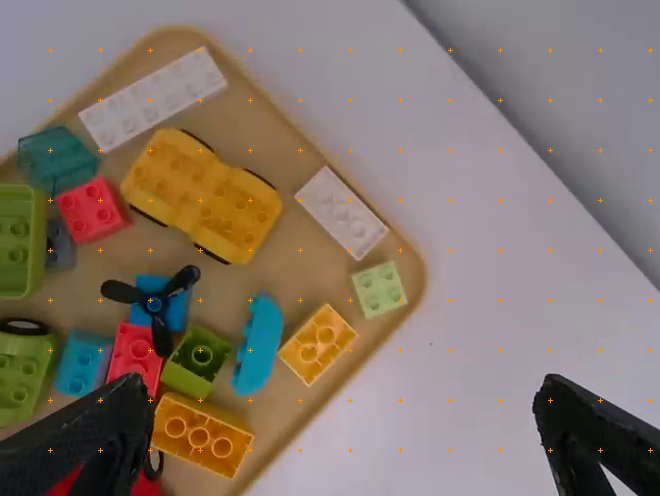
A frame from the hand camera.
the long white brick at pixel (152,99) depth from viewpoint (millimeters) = 275
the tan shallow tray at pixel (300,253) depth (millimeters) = 292
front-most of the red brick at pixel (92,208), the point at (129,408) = point at (129,408)
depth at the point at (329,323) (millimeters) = 274
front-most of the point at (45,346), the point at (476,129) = point at (45,346)
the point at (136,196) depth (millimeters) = 251
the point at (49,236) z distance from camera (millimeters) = 257
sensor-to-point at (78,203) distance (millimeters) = 255
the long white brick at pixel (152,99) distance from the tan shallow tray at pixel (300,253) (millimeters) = 147
